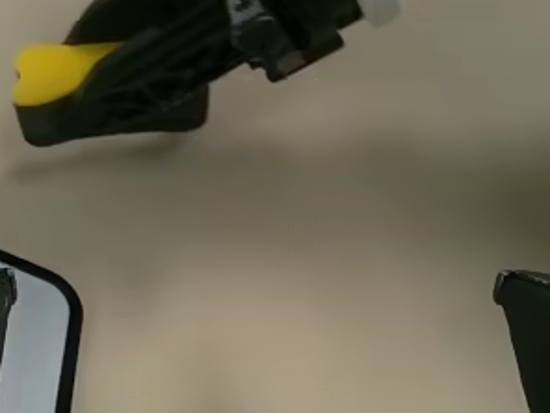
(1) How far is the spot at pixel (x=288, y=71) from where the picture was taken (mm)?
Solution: ~234 millimetres
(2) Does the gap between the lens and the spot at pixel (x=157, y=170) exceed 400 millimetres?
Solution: No
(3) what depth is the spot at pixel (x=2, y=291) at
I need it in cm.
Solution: ~9.8 centimetres
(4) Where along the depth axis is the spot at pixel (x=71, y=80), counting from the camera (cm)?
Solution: ~24.6 centimetres
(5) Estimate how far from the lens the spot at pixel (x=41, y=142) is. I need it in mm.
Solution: ~251 millimetres
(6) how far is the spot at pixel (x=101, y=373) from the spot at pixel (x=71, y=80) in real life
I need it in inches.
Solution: ~3.9 inches
